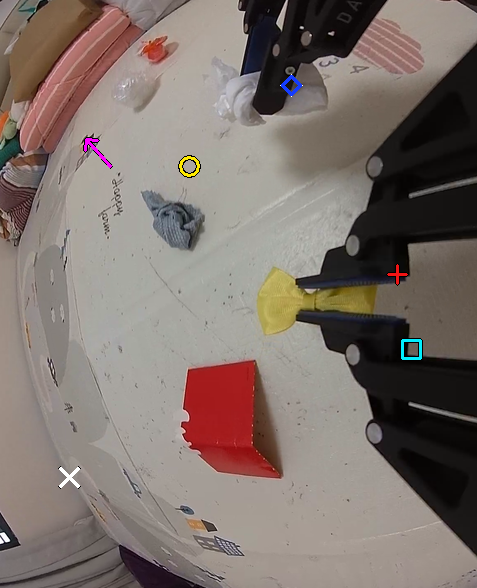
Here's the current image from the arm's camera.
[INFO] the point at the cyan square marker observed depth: 0.166 meters
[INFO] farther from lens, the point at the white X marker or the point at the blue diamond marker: the point at the white X marker
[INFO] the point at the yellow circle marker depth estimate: 0.282 meters
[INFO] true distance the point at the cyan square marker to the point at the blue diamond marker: 0.201 meters
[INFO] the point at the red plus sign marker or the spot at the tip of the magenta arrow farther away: the spot at the tip of the magenta arrow
